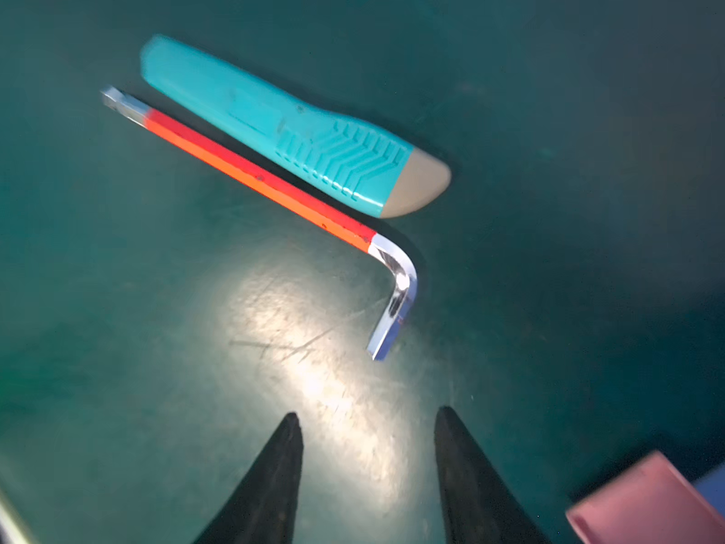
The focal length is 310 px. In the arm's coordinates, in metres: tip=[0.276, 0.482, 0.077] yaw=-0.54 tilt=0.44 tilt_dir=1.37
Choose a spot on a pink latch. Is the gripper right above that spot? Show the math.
Pink latch: at (651, 503)
Going straight down, the gripper lands at: (375, 362)
Gap right in the picture ≈ 0.119 m
Gap up in the picture ≈ -0.049 m
Picture right, in the arm's axes = (cos(yaw), sin(yaw)) = (cos(-0.54), sin(-0.54)) = (0.858, -0.514)
Picture up, in the arm's axes = (-sin(yaw), cos(yaw)) = (0.514, 0.858)
Move = gap right × picture right + gap up × picture up = 0.119 × (0.858, -0.514) + (-0.049) × (0.514, 0.858) = (0.077, -0.103) m
New position = tip + move = (0.276, 0.482) + (0.077, -0.103) = (0.353, 0.379) m
Length of the move = √(0.077² + (-0.103)²) = 0.129 m
Lined up (within 0.02 m)? 0.129 ≥ 0.02, so no
